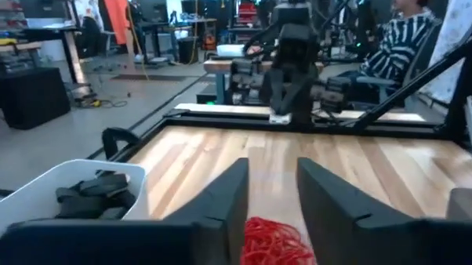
How much farther forward along the gripper's pointing direction is the white basket at <30, 205> than the fingertips? Roughly is fine. That'd be 17 centimetres.
In the wrist camera image, what side-to-side and up-down translation aligns the tool tip with the white basket at <30, 205>? Roughly is fine. That's 29 centimetres to the left and 15 centimetres down.
